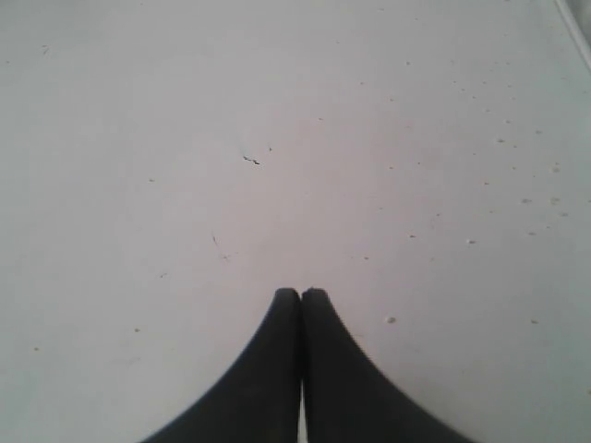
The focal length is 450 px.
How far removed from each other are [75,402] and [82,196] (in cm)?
13.5

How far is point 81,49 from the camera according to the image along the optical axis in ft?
1.397

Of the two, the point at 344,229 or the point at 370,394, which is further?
the point at 344,229

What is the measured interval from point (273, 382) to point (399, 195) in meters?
0.229

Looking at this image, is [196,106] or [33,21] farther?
[33,21]

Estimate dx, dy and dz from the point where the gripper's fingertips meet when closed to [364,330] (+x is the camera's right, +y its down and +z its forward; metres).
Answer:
(0.034, 0.035, 0.114)

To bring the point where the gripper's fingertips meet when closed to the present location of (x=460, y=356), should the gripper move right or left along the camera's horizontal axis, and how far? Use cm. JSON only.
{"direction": "right", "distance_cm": 8.0}

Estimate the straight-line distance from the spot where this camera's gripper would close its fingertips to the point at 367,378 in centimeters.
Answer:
4.5

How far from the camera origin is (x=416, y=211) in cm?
28.1

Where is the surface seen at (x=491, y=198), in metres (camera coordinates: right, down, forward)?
(0.123, -0.001, 0.285)

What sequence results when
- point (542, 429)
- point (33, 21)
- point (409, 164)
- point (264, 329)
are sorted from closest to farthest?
point (264, 329) → point (542, 429) → point (409, 164) → point (33, 21)

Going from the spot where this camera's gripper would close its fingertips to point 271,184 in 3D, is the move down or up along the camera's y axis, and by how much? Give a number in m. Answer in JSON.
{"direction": "up", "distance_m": 0.043}

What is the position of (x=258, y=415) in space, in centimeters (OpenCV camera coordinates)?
(-0.5, 3.0, 6.5)

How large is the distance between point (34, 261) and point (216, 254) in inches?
4.26

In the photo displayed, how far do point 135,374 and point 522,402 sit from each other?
0.602 ft

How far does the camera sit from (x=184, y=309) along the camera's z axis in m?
0.247

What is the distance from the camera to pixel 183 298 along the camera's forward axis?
0.252 m

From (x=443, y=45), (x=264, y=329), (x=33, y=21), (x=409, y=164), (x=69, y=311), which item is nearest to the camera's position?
(x=264, y=329)

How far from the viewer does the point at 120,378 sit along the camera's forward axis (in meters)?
0.226

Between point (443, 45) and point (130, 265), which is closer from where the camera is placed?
point (130, 265)

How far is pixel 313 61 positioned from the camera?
39.3cm

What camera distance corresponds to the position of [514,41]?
400 millimetres

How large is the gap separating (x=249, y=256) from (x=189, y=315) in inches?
1.85

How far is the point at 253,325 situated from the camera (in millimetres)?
240

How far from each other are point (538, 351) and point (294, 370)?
190mm

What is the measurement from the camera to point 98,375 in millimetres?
228

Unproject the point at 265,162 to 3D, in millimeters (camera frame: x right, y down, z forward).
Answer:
(-20, -27, 315)
